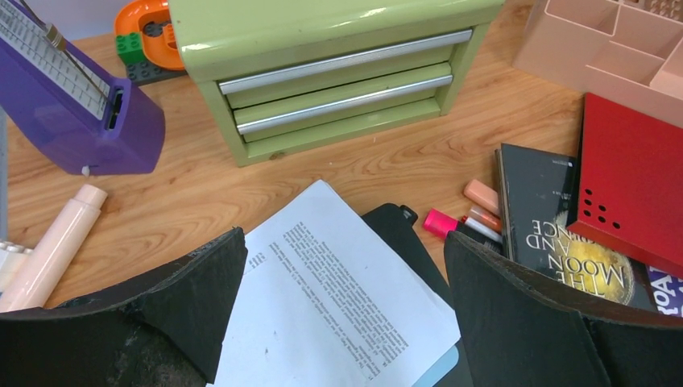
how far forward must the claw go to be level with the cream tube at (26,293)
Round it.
5 centimeters
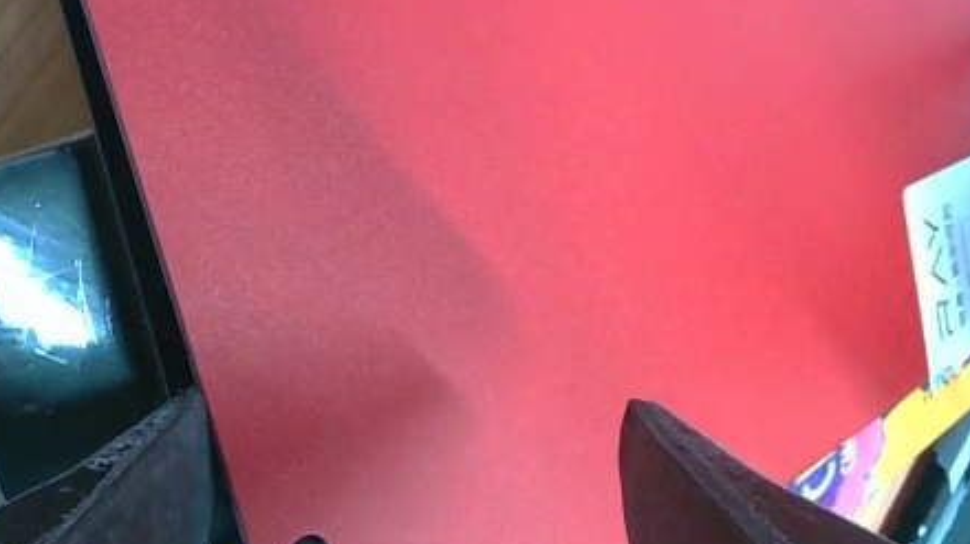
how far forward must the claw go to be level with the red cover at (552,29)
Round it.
8 centimeters
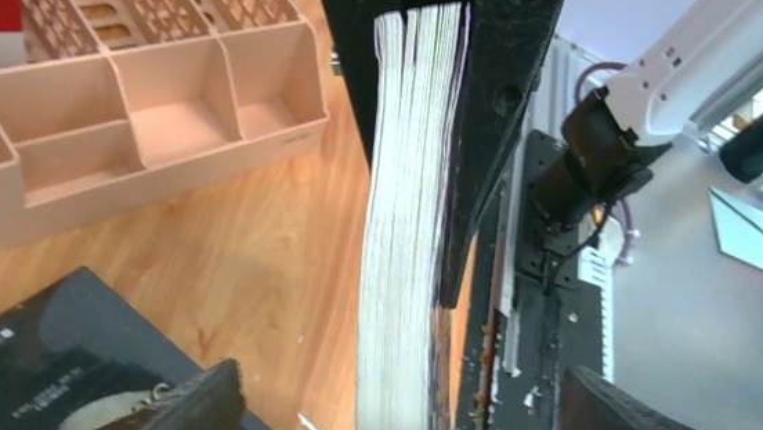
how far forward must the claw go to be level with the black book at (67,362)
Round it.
12 centimeters
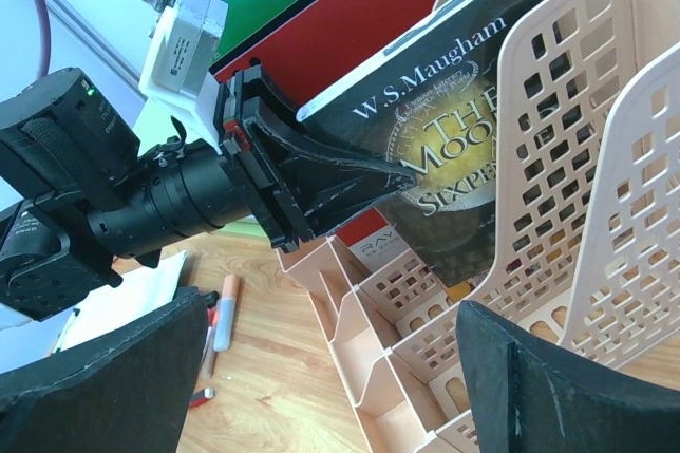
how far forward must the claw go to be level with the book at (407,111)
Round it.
16 centimeters
